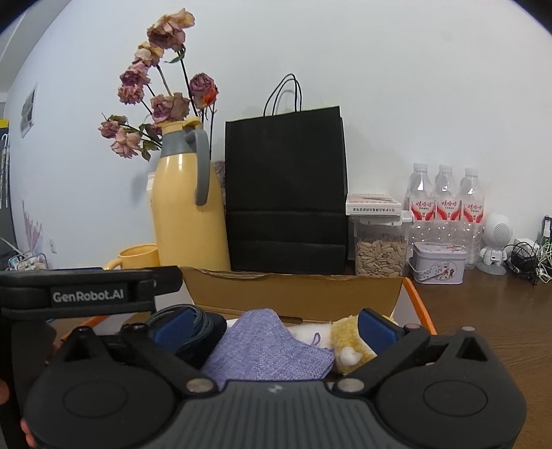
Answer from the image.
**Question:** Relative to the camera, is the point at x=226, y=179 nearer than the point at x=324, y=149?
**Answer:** No

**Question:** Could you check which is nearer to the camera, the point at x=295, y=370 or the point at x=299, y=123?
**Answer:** point at x=295, y=370

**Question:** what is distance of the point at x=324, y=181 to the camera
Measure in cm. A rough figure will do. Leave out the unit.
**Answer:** 46

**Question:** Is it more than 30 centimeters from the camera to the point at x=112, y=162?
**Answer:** Yes

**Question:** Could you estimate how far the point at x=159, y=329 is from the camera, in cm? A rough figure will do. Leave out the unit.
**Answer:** 9

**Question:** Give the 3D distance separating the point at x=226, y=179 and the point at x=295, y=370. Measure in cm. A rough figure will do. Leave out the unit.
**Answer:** 44

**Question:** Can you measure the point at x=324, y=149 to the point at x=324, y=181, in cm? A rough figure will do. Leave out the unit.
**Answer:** 6

